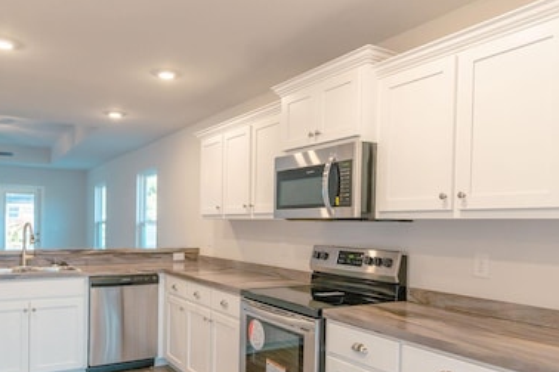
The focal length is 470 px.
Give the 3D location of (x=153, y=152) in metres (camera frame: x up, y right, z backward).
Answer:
(0.43, -1.69, -6.13)

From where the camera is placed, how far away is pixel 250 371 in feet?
8.82

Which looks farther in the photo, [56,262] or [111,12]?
[56,262]

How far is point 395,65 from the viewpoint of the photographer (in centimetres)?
245

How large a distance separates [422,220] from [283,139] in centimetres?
101

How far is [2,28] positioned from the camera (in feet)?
8.75

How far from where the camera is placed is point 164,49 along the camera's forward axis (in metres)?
3.04

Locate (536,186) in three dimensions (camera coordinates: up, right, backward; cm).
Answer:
(-1, 94, -185)

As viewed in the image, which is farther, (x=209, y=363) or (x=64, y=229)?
(x=64, y=229)

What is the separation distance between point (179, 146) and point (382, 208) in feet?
11.3

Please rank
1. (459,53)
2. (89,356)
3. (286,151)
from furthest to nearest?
(89,356) → (286,151) → (459,53)

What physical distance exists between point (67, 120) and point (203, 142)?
1.89 m

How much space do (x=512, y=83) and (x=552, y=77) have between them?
145mm

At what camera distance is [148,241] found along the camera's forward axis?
6274mm

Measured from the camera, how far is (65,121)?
5.17 metres

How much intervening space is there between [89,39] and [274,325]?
6.68 ft

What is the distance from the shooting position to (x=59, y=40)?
2.85 meters

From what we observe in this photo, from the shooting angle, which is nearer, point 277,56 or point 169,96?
point 277,56

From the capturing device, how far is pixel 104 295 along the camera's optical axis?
3.68 metres

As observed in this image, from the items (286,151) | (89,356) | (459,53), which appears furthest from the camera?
(89,356)

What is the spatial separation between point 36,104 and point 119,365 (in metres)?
2.58

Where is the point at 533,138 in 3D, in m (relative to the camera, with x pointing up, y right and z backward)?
(0.17, 0.93, -1.88)

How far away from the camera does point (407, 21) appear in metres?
2.71
